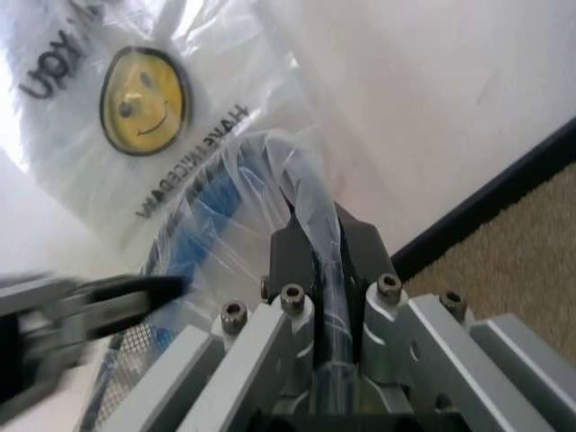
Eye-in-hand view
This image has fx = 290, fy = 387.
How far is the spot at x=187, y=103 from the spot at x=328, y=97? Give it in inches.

6.5 inches

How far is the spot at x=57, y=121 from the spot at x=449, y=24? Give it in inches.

18.0 inches

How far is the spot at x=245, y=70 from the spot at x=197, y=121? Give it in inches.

2.9 inches

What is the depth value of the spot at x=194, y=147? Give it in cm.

34.2 centimetres

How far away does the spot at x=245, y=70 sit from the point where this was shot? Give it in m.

0.288 metres

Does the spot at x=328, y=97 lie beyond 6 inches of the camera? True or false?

True

